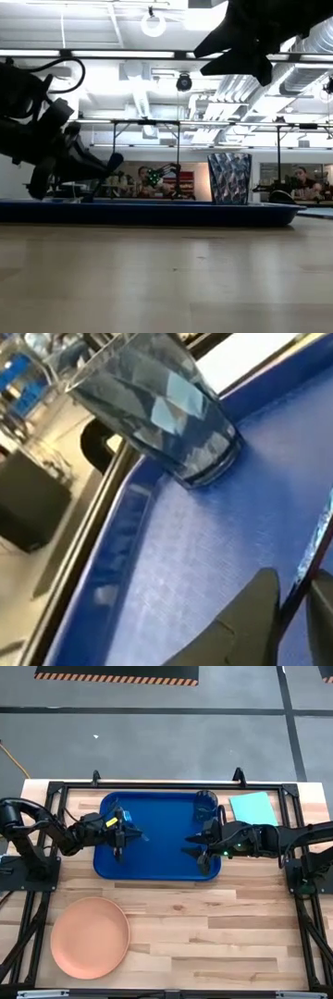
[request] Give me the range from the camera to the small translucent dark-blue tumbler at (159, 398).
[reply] 0.29 m
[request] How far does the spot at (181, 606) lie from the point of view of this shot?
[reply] 0.25 m
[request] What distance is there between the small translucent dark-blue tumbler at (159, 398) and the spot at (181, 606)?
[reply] 0.14 m
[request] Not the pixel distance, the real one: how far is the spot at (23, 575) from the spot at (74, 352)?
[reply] 3.19 m
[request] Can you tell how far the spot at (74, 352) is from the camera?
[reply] 5.41 m
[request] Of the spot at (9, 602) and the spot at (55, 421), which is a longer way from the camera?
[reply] The spot at (55, 421)
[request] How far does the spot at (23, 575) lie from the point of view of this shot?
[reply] 3.20 m
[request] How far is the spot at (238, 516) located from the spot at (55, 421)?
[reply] 5.65 m
